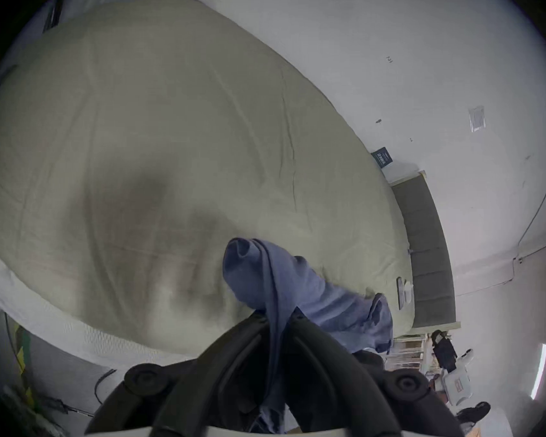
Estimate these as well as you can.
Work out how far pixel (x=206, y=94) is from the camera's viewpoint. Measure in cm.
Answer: 27.3
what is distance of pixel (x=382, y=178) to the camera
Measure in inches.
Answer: 45.0
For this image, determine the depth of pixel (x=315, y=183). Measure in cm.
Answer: 41.9
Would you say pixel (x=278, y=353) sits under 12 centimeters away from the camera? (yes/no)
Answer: yes
